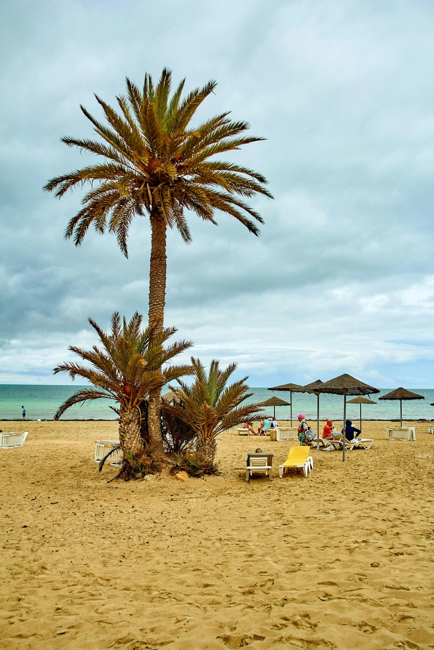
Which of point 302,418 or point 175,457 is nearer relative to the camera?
point 175,457

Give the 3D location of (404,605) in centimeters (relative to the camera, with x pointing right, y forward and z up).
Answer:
(162, 331, -243)

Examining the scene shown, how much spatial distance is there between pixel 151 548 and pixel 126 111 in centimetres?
1049

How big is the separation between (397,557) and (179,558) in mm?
2578

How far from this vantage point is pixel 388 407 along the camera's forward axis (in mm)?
65000

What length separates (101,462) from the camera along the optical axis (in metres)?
10.3

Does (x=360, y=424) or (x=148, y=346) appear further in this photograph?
(x=360, y=424)

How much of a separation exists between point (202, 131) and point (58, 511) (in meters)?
9.52

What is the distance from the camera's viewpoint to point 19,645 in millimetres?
3107

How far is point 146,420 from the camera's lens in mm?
10250

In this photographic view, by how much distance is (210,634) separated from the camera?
3.13m

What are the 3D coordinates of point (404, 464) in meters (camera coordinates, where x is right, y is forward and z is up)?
(5.12, 10.46, -3.80)

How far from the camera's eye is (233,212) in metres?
11.5

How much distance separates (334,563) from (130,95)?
1044 cm

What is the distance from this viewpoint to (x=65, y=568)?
15.1 ft

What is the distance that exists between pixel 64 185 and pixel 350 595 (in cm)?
1104

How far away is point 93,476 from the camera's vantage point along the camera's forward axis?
32.9 ft

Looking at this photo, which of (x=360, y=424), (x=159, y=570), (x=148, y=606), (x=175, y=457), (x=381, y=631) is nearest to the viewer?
(x=381, y=631)

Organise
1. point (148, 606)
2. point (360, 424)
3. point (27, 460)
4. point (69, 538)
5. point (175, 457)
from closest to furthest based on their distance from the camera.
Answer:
1. point (148, 606)
2. point (69, 538)
3. point (175, 457)
4. point (27, 460)
5. point (360, 424)

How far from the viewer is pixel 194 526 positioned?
612 centimetres

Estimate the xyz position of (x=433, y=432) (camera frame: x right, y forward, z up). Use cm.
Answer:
(1155, 2050, -573)

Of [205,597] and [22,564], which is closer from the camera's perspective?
[205,597]

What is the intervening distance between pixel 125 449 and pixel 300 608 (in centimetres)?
672
